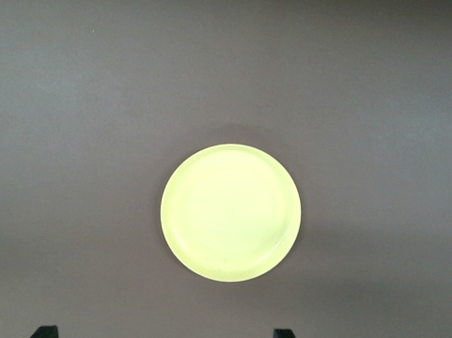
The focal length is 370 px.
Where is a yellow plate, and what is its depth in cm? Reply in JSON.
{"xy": [230, 205], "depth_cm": 49.3}
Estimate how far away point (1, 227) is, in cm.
51.9
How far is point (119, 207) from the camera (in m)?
0.506
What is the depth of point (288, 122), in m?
0.480
